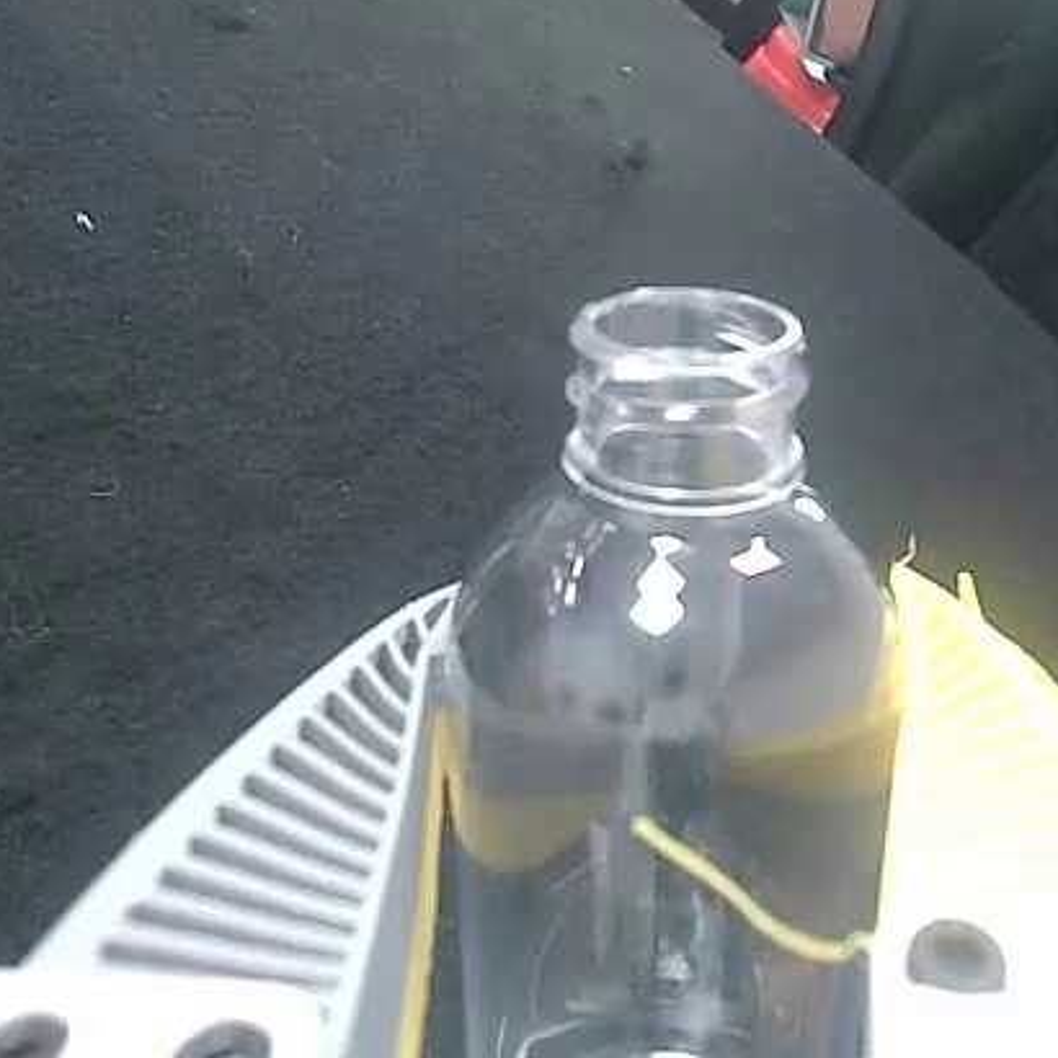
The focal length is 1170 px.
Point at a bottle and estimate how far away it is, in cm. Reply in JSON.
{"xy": [669, 659], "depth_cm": 9.9}
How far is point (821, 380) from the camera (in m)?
0.372
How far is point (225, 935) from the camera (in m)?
0.083
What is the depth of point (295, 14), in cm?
39.8
